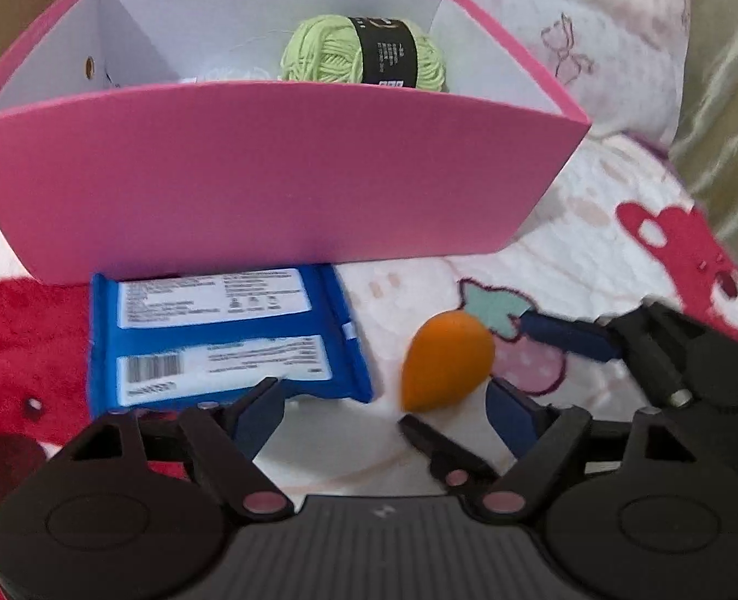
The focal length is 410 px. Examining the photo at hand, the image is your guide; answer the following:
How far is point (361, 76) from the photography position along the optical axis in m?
0.246

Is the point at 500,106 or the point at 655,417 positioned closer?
the point at 655,417

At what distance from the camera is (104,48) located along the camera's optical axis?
0.225 m

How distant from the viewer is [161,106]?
0.111 m

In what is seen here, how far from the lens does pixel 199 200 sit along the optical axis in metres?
0.154

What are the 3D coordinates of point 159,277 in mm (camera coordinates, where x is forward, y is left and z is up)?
(192, 108, 11)

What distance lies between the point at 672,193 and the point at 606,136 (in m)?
0.104

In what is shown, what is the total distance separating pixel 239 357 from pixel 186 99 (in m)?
0.102

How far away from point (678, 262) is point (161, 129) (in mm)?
403

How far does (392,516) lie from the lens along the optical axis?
59 millimetres

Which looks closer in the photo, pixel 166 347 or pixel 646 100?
pixel 166 347

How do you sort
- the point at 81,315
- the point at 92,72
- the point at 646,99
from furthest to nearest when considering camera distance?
the point at 646,99, the point at 92,72, the point at 81,315

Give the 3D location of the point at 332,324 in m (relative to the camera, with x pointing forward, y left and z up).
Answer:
(0.193, 0.017, -0.011)

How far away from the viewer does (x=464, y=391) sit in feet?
0.596

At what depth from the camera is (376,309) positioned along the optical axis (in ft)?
0.709

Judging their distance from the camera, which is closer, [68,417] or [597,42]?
[68,417]

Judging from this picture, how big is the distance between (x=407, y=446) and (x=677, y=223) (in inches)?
14.64

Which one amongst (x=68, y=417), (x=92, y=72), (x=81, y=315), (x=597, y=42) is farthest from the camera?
(x=597, y=42)

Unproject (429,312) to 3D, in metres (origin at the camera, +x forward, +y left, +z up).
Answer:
(0.221, -0.033, -0.007)

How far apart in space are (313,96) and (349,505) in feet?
0.400

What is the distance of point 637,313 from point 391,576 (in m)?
0.169

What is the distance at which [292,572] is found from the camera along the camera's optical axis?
0.154 feet

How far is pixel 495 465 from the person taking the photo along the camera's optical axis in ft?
0.586
